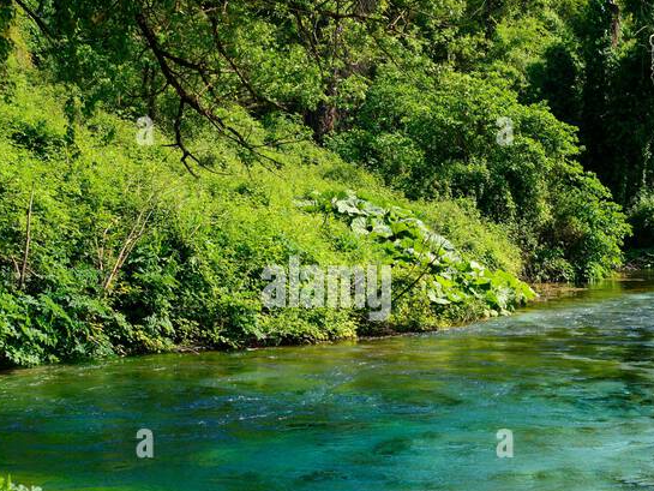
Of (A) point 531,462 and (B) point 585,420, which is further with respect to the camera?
(B) point 585,420

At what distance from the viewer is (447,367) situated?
17.1 metres

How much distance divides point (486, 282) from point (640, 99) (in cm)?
1499

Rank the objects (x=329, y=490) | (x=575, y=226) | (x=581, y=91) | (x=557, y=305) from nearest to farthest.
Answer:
(x=329, y=490), (x=557, y=305), (x=575, y=226), (x=581, y=91)

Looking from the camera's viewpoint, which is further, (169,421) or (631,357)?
(631,357)

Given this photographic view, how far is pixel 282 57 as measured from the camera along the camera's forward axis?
44.7 ft

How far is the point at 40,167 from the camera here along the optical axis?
61.9 feet

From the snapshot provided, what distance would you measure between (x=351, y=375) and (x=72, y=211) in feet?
18.8

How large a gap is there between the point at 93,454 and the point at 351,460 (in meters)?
2.79

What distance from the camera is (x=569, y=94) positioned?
3838 cm

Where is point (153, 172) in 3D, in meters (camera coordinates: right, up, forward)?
(-3.25, 1.35, 20.08)

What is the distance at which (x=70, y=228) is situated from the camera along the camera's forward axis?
18022 mm

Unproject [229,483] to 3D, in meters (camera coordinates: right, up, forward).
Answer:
(-0.96, -2.35, 10.36)

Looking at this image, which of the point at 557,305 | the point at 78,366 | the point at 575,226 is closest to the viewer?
the point at 78,366

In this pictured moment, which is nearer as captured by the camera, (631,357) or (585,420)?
(585,420)

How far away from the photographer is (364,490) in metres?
10.1

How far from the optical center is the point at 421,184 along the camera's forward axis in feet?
93.7

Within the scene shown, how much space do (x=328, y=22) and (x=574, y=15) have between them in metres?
31.1

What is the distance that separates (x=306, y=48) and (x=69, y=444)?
17.2 feet

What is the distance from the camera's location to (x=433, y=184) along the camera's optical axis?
2852 centimetres

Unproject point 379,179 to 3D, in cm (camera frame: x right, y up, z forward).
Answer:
(135, 167, 2759)

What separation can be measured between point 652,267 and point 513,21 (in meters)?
12.5

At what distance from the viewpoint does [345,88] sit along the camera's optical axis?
1107 inches
